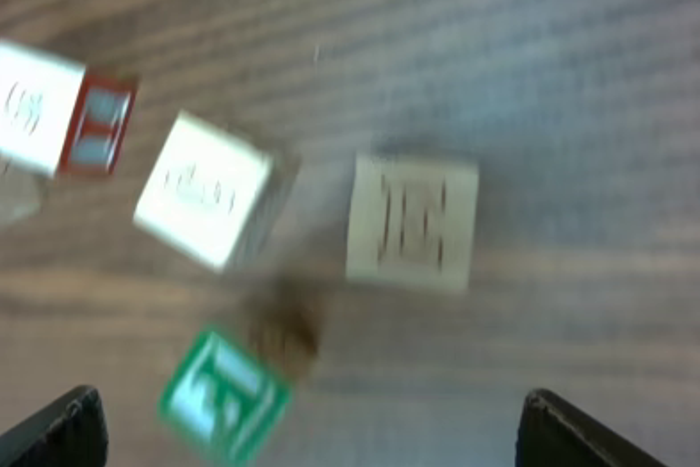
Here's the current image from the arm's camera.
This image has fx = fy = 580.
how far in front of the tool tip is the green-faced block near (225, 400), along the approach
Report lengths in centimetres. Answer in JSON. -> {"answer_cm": 4.5}
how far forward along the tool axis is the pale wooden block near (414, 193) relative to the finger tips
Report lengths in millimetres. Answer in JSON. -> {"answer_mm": 57}
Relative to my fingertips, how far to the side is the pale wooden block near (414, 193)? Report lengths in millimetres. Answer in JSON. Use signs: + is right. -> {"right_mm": 25}
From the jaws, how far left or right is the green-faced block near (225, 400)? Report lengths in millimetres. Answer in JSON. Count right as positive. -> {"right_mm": -22}
